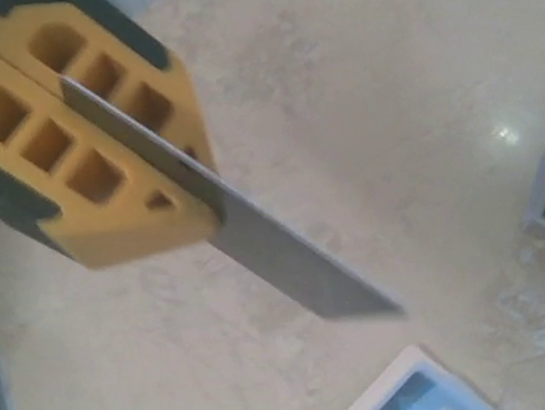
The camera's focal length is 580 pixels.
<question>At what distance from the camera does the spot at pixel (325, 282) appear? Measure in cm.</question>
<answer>13.9 cm</answer>
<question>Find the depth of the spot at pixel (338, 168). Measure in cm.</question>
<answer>43.0 cm</answer>
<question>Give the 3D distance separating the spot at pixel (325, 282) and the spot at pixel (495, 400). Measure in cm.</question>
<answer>21.1 cm</answer>
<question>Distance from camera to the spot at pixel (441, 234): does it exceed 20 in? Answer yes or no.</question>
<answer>no</answer>
